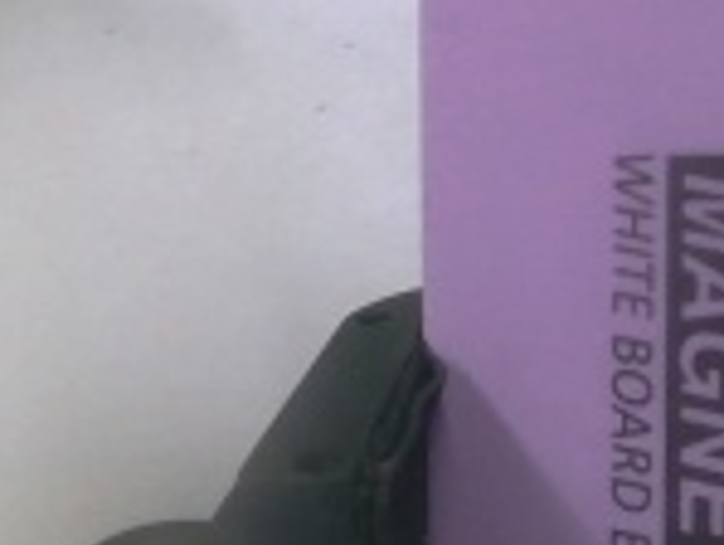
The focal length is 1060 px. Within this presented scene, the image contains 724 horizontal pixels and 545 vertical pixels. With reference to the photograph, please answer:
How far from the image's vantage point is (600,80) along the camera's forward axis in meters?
0.085

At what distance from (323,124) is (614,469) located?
17.5cm

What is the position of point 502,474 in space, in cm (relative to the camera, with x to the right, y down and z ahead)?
(1.2, 1.7, 8.8)

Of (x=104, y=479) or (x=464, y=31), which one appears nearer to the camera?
(x=464, y=31)

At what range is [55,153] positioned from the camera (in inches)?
10.18

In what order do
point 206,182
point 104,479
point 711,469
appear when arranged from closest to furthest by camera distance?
point 711,469 < point 104,479 < point 206,182

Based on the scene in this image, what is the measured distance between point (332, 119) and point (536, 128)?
0.544 feet

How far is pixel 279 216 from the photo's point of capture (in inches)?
9.32

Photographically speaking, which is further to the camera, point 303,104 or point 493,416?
point 303,104

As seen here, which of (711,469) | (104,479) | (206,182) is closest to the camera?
(711,469)

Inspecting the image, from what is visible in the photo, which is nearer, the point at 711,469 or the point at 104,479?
the point at 711,469

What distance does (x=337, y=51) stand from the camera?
262 mm

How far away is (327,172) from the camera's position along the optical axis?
0.241 meters

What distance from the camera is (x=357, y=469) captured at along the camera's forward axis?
7.4 centimetres

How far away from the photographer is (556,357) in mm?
86

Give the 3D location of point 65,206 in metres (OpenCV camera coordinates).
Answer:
(-0.061, -0.014, 0.249)

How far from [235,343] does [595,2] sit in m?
0.147

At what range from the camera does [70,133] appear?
26.2cm

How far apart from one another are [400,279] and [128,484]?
0.064 meters

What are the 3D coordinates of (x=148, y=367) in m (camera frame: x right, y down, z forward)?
(-0.040, 0.019, 0.221)

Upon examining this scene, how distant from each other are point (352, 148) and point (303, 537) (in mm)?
176

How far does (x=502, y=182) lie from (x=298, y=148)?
16.2 cm

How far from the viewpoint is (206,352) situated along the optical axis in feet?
0.724
